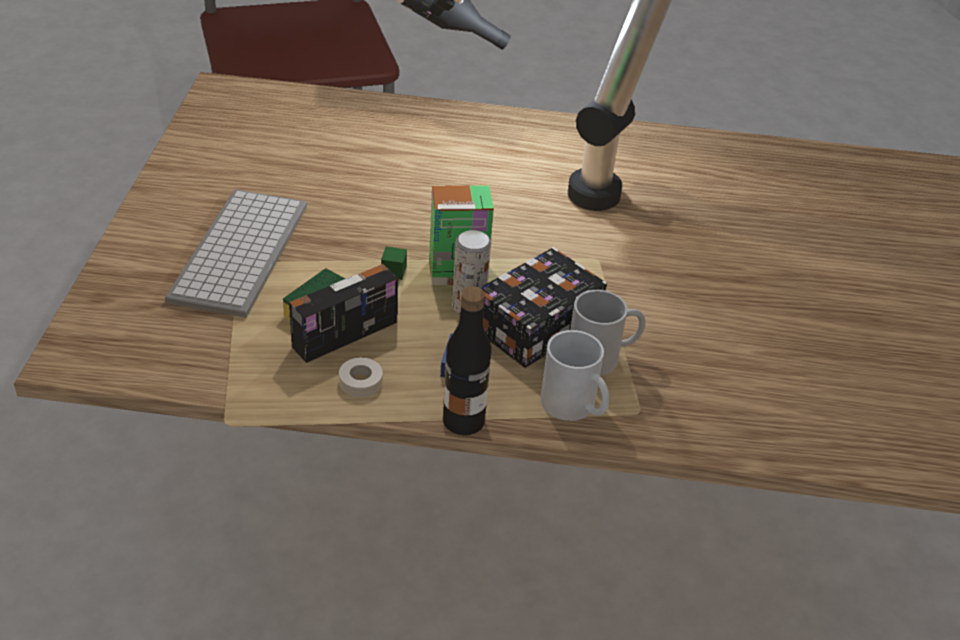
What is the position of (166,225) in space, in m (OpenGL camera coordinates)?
(-0.521, 0.157, -1.939)

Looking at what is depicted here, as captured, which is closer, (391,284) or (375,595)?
(391,284)

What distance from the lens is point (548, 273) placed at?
1775 millimetres

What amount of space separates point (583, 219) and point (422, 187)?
291 mm

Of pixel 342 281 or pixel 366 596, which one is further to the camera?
pixel 366 596

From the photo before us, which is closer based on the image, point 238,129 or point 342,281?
point 342,281

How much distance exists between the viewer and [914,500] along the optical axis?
5.234 feet

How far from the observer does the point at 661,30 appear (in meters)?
4.063

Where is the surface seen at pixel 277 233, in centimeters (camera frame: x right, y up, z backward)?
(-33.2, 14.2, -191.1)

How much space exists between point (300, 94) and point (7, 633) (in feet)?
3.745

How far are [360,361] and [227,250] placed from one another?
339 mm

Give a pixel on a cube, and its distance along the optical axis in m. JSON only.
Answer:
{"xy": [395, 260], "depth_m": 1.847}

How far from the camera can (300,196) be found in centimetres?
202.4

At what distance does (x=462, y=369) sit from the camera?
153.8cm

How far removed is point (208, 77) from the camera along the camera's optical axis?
2307 mm

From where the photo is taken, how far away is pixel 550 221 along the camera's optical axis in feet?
6.605

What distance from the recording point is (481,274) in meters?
1.753

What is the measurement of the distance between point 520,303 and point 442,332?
0.454ft
